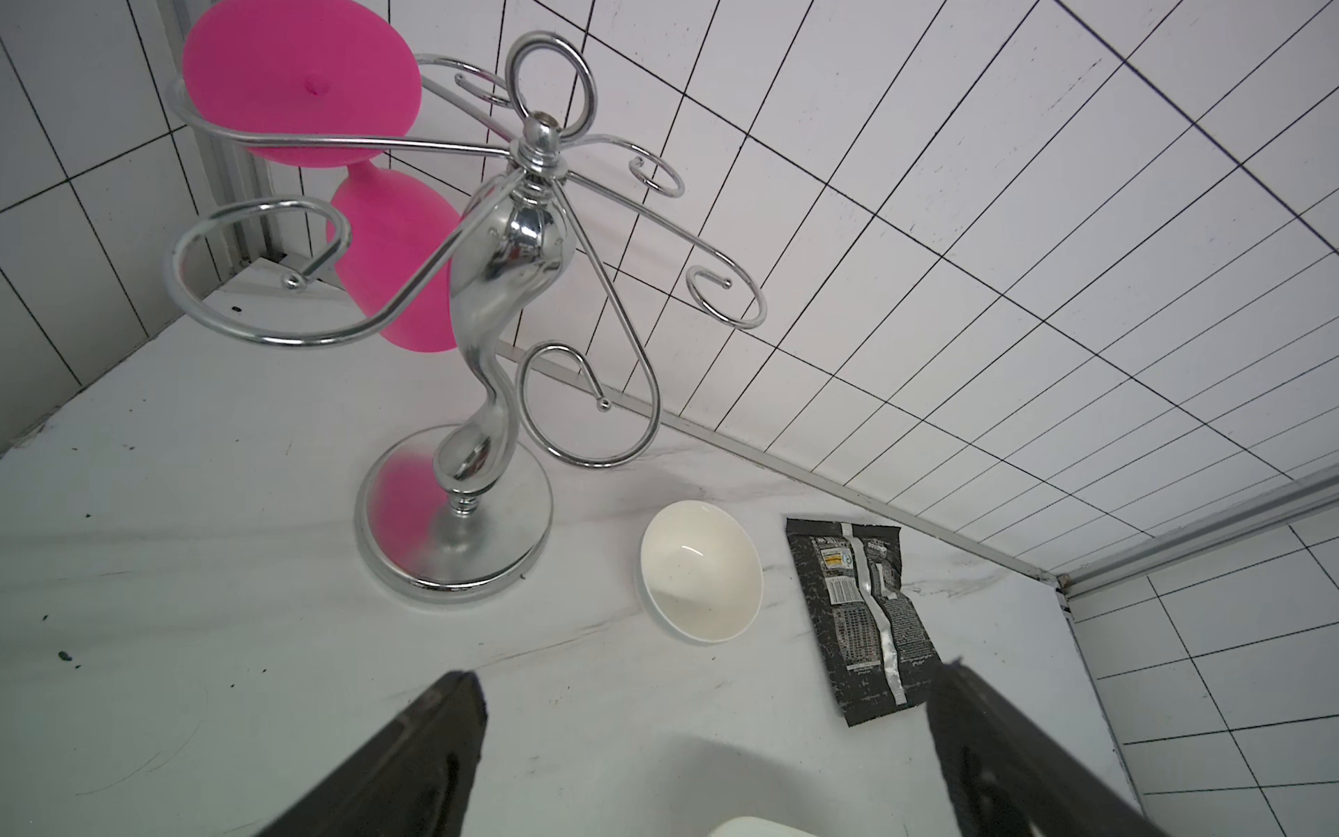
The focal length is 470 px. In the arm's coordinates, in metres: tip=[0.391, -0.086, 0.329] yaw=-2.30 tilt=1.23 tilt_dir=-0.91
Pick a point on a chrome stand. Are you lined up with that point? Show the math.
Chrome stand: pixel (453, 515)
Going straight down, the gripper lands at: (471, 805)
Gap right in the picture ≈ -0.069 m
Gap up in the picture ≈ 0.177 m
Picture right, in the arm's axes = (cos(yaw), sin(yaw)) = (cos(-2.30), sin(-2.30)) = (-0.666, -0.746)
Picture up, in the arm's axes = (-sin(yaw), cos(yaw)) = (0.746, -0.666)
Move = gap right × picture right + gap up × picture up = -0.069 × (-0.666, -0.746) + 0.177 × (0.746, -0.666) = (0.178, -0.066) m
New position = tip + move = (0.391, -0.086) + (0.178, -0.066) = (0.569, -0.152) m
Length of the move = √(0.178² + (-0.066)²) = 0.190 m
Lined up (within 0.02 m)? 0.190 ≥ 0.02, so no
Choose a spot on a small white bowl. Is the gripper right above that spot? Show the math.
Small white bowl: pixel (699, 568)
Going straight down, the gripper lands at: (471, 805)
Gap right in the picture ≈ 0.159 m
Gap up in the picture ≈ 0.178 m
Picture right, in the arm's axes = (cos(yaw), sin(yaw)) = (cos(-2.30), sin(-2.30)) = (-0.666, -0.746)
Picture up, in the arm's axes = (-sin(yaw), cos(yaw)) = (0.746, -0.666)
Move = gap right × picture right + gap up × picture up = 0.159 × (-0.666, -0.746) + 0.178 × (0.746, -0.666) = (0.027, -0.237) m
New position = tip + move = (0.391, -0.086) + (0.027, -0.237) = (0.418, -0.323) m
Length of the move = √(0.027² + (-0.237)²) = 0.239 m
Lined up (within 0.02 m)? 0.239 ≥ 0.02, so no
